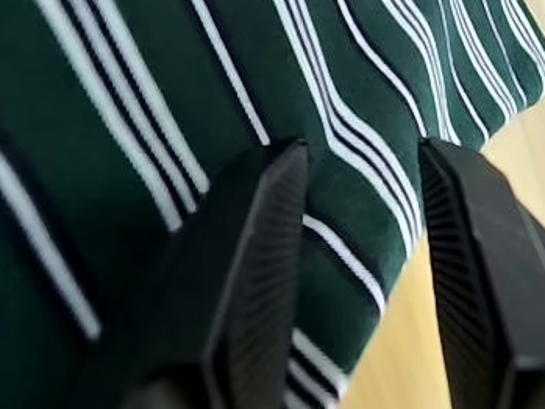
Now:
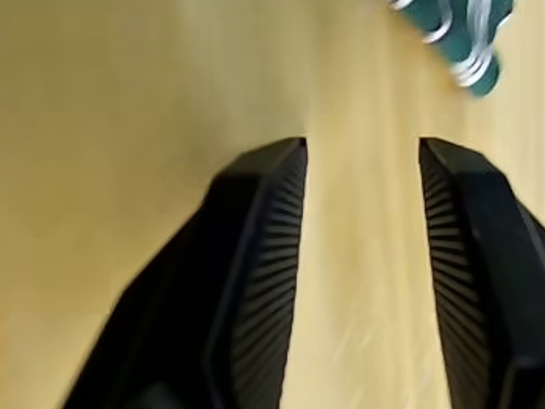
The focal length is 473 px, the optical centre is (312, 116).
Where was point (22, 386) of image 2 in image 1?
out of view
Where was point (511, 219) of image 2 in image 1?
on the gripper
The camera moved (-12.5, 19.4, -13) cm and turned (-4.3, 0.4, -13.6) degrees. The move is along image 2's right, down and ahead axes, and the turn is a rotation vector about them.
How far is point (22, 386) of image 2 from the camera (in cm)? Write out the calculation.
Same point in image 1: out of view, so can't triangulate
Estimated depth ~ 8.1 cm
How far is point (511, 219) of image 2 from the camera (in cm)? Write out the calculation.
Same point in image 1: it moves with the camera, so can't triangulate
Estimated depth ~ 6.6 cm
